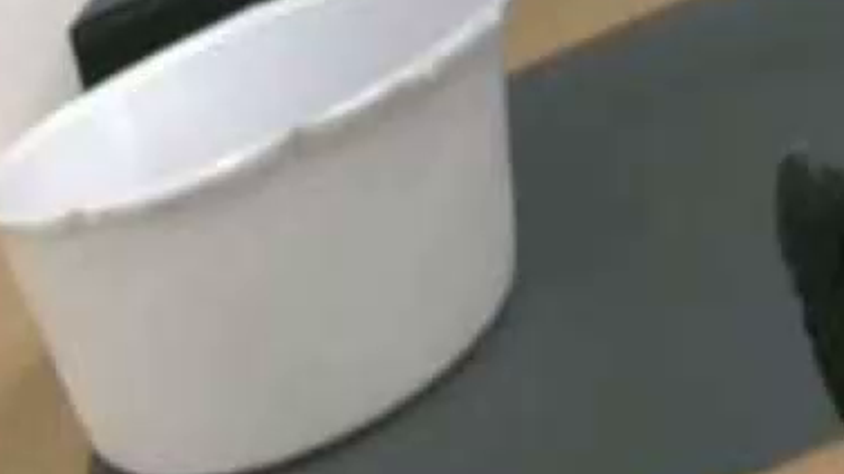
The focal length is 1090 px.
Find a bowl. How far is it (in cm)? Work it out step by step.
Location: (272, 226)
Endpoints: (47, 349), (506, 115)
Span in pixels = sqrt((506 - 47)^2 + (349 - 115)^2) = 515 px
Real span: about 18.4 cm
Distance = focal length * real span / span in pixels = 1090 * 18.4 / 515 = 38.9 cm
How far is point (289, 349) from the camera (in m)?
0.375
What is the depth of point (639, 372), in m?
0.363
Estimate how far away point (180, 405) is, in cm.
38.7
